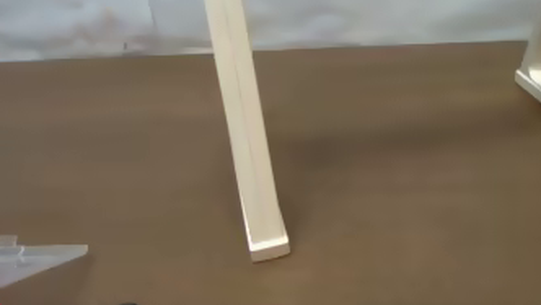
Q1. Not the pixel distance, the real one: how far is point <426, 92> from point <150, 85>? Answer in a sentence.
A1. The direct distance between point <426, 92> and point <150, 85> works out to 0.287m.

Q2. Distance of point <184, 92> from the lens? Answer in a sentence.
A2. Relative to the camera, point <184, 92> sits at a depth of 0.564m.

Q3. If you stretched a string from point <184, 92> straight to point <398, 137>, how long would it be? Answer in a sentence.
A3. The real-world distance between point <184, 92> and point <398, 137> is approximately 0.232m.

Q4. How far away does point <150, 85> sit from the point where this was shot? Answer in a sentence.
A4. From the viewpoint of this photo, point <150, 85> is 0.587m away.

